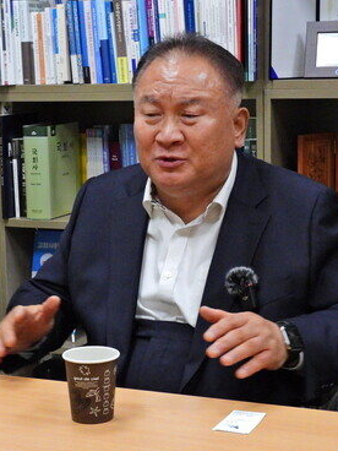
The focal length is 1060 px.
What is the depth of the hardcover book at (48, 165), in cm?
307.9
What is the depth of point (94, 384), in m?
1.466
